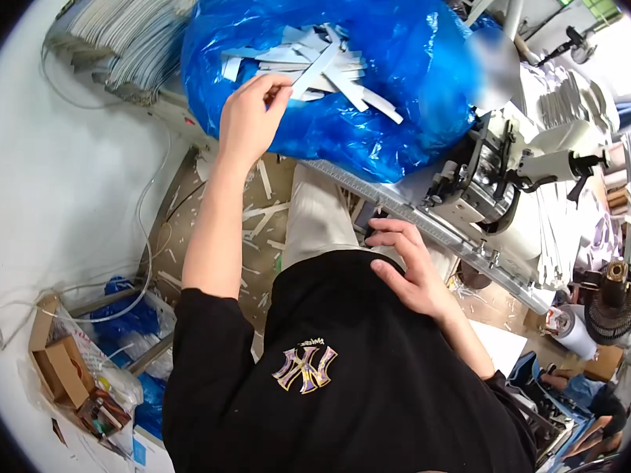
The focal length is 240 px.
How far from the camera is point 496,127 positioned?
32.9cm

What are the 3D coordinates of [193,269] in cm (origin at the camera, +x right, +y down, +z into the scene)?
(-16.8, 4.5, 30.3)

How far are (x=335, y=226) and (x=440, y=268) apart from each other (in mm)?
294

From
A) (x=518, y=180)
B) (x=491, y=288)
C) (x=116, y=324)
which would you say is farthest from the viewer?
(x=491, y=288)

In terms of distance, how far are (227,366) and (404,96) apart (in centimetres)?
50.8

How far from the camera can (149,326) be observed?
894 millimetres

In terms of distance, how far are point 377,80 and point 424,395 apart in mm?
522

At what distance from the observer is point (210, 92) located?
1.033ft

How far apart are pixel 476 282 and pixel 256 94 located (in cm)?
129.9

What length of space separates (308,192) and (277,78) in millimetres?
330

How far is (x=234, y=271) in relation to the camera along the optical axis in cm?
34.6

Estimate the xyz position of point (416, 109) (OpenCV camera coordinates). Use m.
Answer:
(0.190, -0.243, 0.386)

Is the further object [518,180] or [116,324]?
[116,324]

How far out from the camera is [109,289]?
79.7cm

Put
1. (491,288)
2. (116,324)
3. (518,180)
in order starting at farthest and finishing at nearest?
1. (491,288)
2. (116,324)
3. (518,180)

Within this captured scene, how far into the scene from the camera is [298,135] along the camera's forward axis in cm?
43.3

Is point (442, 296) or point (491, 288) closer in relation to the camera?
point (442, 296)

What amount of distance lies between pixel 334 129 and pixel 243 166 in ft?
0.67

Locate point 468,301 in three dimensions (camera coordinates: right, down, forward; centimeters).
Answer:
(91.7, 39.7, 121.6)

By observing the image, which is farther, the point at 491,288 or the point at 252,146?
the point at 491,288

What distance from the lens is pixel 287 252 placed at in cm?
56.5

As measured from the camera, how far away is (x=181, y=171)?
1.08 meters

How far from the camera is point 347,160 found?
44.9cm
